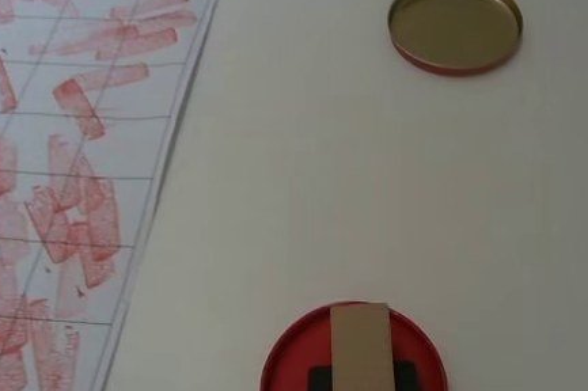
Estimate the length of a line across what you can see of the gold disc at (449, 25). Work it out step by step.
Actual size ~ 6.5 cm
Edges: (387, 25), (522, 25)
Size in pixels = 522 - 387 = 135 px
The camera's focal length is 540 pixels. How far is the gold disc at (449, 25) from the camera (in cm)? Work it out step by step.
Depth = focal length * actual size / size in pixels = 540 * 6.5 / 135 = 26.0 cm
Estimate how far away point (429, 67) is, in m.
0.245
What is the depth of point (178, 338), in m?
0.194
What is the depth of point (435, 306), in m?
0.197
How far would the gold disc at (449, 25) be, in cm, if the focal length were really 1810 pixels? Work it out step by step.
Depth = focal length * actual size / size in pixels = 1810 * 6.5 / 135 = 87.1 cm
